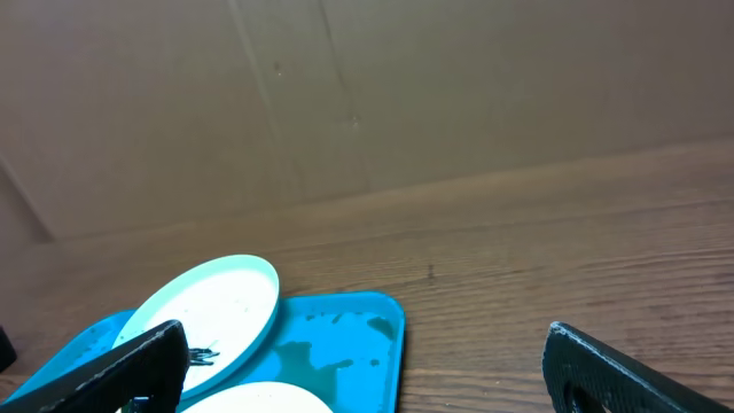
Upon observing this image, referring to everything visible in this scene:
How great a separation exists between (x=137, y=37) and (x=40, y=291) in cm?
47.7

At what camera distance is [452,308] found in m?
0.359

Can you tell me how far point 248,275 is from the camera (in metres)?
0.455

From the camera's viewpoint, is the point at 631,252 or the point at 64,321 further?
the point at 64,321

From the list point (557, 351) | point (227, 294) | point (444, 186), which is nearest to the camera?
point (557, 351)

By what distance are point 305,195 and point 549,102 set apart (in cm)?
43.0

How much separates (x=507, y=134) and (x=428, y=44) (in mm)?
182

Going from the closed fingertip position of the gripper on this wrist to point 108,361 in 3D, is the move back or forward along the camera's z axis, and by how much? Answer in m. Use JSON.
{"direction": "back", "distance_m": 0.025}

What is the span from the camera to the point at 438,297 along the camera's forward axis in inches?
14.85

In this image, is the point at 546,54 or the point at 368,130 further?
the point at 368,130

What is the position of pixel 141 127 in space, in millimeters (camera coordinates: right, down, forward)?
(-420, -146, 699)

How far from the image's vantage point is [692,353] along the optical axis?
0.258 m

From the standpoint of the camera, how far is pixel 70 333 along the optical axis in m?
0.501

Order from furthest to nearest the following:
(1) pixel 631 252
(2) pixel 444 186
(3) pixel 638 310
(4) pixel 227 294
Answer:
(2) pixel 444 186 > (4) pixel 227 294 > (1) pixel 631 252 > (3) pixel 638 310

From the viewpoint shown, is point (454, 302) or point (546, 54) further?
point (546, 54)

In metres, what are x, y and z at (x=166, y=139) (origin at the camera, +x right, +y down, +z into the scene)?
(-0.372, -0.124, 0.699)

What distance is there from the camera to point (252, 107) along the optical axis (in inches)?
24.96

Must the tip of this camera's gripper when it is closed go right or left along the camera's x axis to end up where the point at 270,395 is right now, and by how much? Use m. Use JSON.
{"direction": "left", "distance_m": 0.074}

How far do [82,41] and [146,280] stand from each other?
43.4 centimetres

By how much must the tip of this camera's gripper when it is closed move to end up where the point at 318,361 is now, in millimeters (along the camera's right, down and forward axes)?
(-41, 108, 243)

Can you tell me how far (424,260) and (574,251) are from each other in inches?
6.18

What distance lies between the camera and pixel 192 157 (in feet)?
2.318

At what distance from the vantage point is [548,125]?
1.813ft

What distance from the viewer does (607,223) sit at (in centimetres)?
41.1

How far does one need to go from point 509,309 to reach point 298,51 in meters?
0.472

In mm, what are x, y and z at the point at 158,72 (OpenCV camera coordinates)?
(-355, -229, 639)

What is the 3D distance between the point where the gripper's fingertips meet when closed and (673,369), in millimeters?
274
